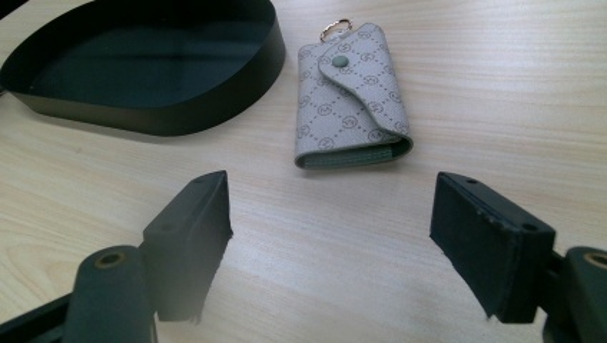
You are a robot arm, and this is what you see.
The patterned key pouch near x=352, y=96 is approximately 6.2 centimeters in width.
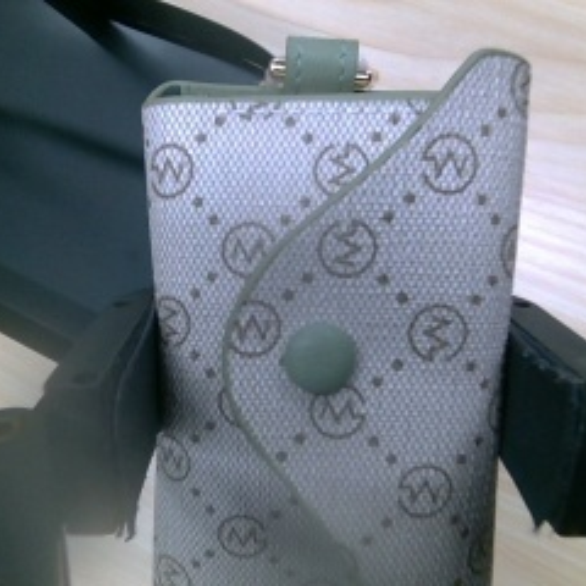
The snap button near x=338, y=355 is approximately 1.1 centimeters in width.
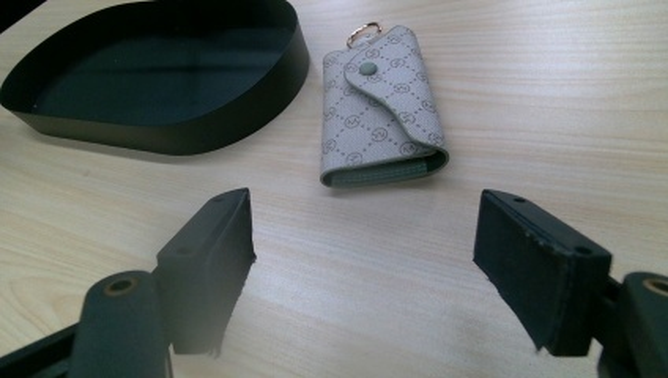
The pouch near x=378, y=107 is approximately 6.3 centimeters in width.
